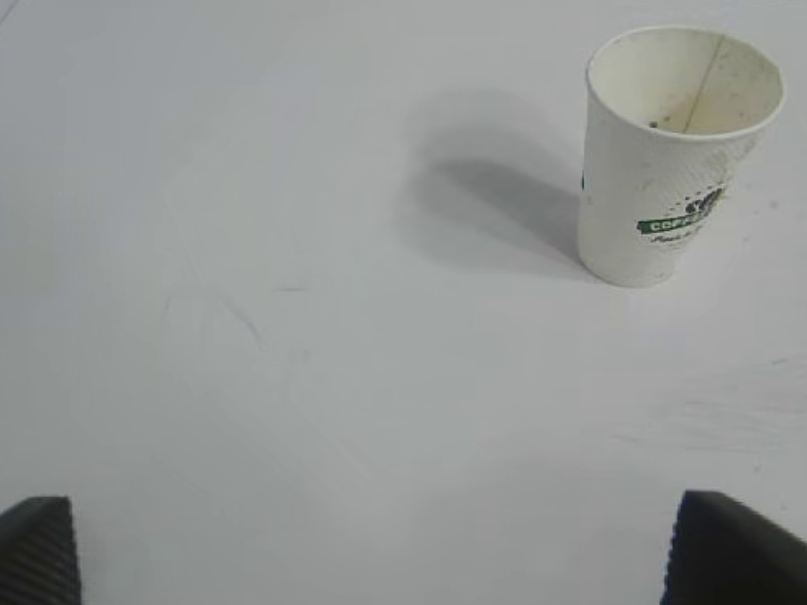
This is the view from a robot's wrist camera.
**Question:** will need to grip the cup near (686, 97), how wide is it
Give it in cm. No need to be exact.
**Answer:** Somewhere near 7cm.

